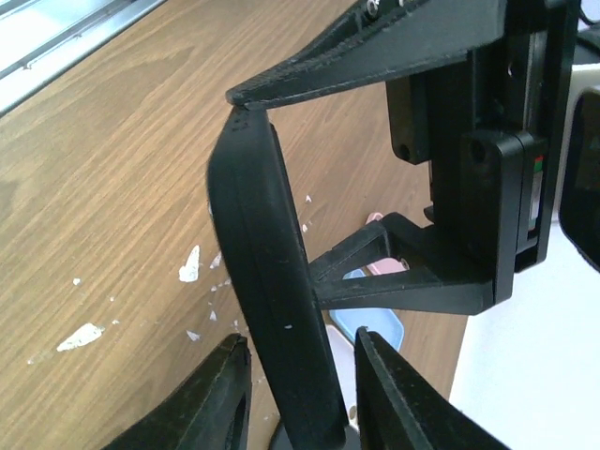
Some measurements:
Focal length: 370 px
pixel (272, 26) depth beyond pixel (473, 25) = 32.5 centimetres.
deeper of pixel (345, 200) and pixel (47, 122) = Pixel (345, 200).
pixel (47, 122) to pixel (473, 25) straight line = 27.9 centimetres.
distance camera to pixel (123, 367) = 27.8 centimetres.
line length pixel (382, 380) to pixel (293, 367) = 1.7 centimetres.
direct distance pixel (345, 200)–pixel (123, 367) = 31.6 centimetres.
